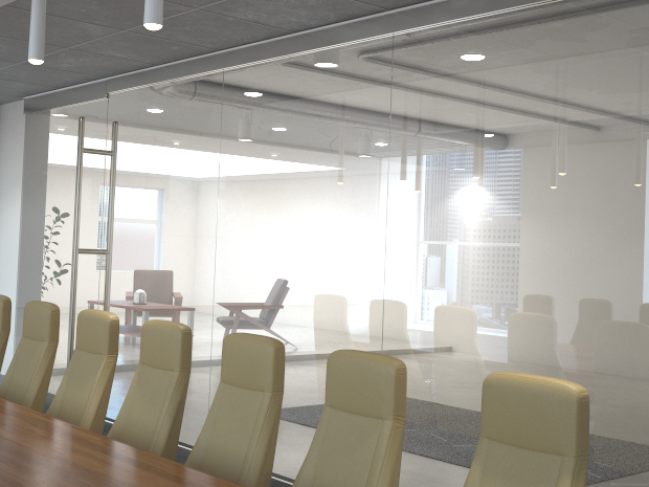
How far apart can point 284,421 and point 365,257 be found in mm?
1514

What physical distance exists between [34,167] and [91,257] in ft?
5.87

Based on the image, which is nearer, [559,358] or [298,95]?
[559,358]

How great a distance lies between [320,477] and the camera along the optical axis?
13.2ft

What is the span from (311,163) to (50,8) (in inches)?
86.9

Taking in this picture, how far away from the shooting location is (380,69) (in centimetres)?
646

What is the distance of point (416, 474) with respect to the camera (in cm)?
610

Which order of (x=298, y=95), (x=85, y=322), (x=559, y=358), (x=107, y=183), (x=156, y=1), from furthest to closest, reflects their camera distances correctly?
(x=107, y=183) → (x=298, y=95) → (x=85, y=322) → (x=559, y=358) → (x=156, y=1)

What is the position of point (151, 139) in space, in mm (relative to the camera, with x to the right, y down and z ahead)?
(-1637, -979, 8699)

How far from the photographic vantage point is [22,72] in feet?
30.2

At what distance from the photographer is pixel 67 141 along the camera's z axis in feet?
32.8

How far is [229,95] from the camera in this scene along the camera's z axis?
7.78 metres

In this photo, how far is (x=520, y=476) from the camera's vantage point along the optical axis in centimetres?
341

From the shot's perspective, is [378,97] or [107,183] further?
[107,183]

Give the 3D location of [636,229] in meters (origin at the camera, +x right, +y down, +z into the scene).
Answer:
(1.66, -0.07, 4.99)

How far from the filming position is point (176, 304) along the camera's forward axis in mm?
8268

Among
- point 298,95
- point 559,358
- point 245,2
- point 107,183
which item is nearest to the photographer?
point 559,358

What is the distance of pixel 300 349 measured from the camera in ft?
22.9

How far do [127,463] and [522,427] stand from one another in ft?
5.48

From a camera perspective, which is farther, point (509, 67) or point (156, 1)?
point (509, 67)

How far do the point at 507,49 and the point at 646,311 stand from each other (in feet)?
5.88

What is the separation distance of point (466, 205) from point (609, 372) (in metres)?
1.37

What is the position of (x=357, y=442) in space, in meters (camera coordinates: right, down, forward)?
(0.14, 0.83, 3.93)
